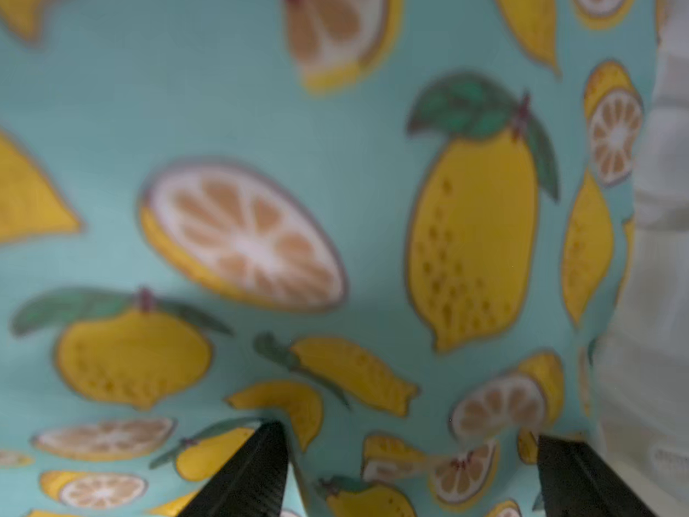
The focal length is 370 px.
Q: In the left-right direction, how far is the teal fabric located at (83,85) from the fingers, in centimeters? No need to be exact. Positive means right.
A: -4
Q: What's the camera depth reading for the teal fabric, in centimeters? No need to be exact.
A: 5
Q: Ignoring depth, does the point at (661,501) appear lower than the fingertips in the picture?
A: yes
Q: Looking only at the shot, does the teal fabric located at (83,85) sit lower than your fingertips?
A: no
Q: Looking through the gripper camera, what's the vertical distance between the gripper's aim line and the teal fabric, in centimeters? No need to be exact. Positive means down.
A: -8
